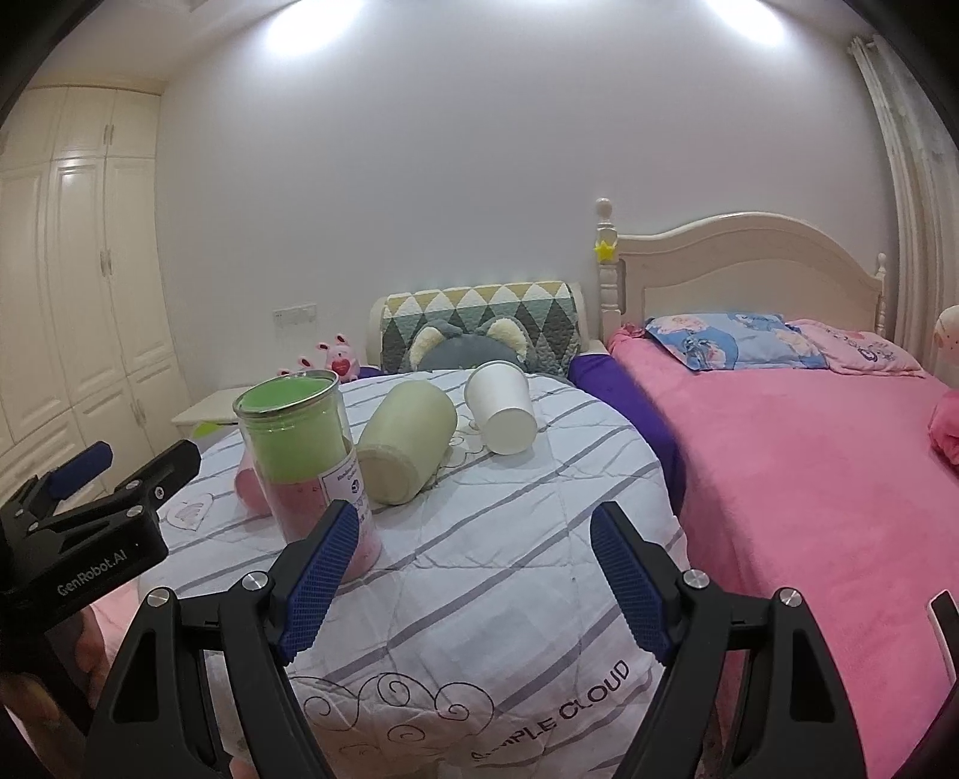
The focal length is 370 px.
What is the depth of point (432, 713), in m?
0.138
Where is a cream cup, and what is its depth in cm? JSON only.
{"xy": [408, 440], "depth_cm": 29.2}
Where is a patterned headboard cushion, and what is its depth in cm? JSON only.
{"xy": [476, 319], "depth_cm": 117.7}
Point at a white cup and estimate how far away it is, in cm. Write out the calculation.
Location: (500, 408)
Endpoints: (472, 415), (531, 401)
Span in pixels = √((531 − 472)² + (415 − 401)²) = 61 px
Physical span ≈ 5.9 cm
Distance = focal length × physical span ÷ span in pixels = 370 × 5.9 ÷ 61 = 35.8 cm
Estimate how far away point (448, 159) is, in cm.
112.7
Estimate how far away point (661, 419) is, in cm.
74.1
